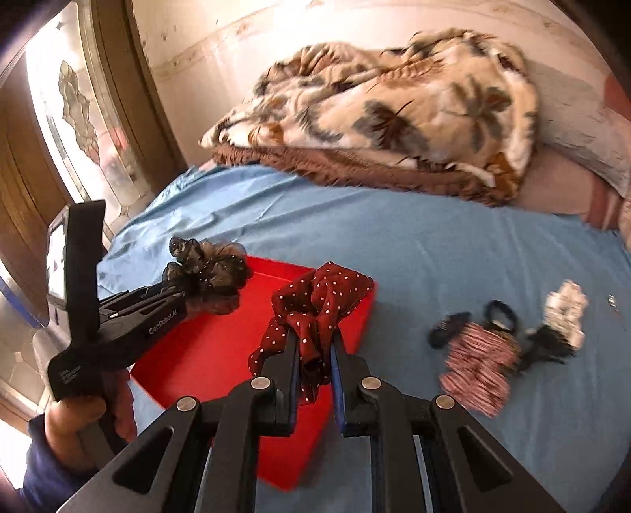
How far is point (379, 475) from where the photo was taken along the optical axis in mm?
42

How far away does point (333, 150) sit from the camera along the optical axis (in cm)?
48.2

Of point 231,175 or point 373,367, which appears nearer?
point 373,367

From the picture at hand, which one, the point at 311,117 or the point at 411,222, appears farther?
the point at 311,117

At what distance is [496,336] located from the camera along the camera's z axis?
0.617 feet

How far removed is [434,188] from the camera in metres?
0.434

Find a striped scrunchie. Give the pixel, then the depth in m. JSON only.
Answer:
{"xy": [477, 359], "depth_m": 0.188}

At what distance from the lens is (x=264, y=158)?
23.86 inches

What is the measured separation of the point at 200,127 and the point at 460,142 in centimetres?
110.8

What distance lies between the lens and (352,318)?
279mm

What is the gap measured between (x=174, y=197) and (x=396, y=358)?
2.200ft

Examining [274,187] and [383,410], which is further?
[274,187]

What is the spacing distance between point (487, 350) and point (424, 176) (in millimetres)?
368

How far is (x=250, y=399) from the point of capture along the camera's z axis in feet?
0.219

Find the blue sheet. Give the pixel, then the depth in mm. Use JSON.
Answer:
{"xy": [434, 245], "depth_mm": 339}

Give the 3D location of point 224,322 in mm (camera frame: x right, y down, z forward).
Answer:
(-114, 67, 303)

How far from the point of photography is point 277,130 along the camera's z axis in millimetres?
481

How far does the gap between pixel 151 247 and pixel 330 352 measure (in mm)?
504

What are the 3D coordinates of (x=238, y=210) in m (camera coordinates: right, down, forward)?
(-0.159, -0.136, 0.504)

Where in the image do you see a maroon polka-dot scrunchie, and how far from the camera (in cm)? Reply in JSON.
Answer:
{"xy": [319, 299], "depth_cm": 12.6}
